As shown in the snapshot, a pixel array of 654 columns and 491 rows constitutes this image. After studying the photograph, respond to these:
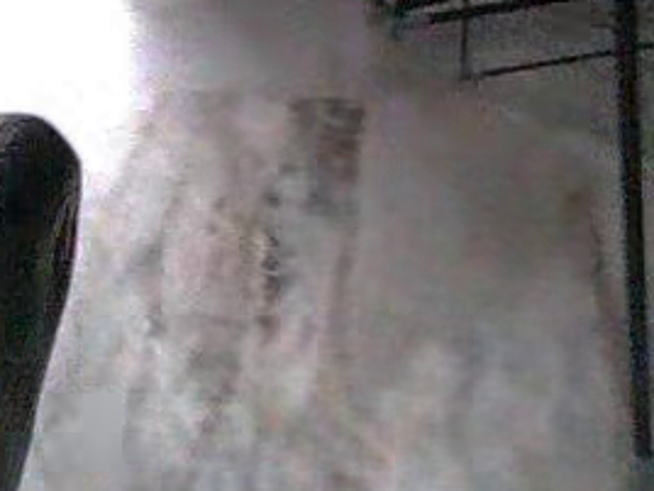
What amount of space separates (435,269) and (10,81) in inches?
26.18

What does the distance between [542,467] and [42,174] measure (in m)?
0.893

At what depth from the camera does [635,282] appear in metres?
0.798

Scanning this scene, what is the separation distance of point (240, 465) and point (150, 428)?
0.097 meters

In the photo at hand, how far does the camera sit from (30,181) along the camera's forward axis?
0.287 feet

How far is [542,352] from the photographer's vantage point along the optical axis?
101.7 cm

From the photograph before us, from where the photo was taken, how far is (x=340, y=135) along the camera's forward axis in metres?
1.257

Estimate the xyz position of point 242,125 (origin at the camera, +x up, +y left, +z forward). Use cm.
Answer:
(15.5, 10.8, 127.6)

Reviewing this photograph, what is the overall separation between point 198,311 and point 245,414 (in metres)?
0.138

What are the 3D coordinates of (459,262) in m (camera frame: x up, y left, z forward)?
(-0.017, -0.146, 1.103)

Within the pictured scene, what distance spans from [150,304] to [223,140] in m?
0.271

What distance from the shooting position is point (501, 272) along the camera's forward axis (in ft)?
3.584

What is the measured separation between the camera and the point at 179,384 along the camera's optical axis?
101.0 cm

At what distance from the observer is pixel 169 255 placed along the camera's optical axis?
112.9 cm

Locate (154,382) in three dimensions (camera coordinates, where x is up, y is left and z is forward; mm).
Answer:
(-133, 170, 1013)

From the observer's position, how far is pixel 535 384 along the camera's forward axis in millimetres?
992

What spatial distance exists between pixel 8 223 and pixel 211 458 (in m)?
0.898

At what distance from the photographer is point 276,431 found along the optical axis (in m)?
0.968
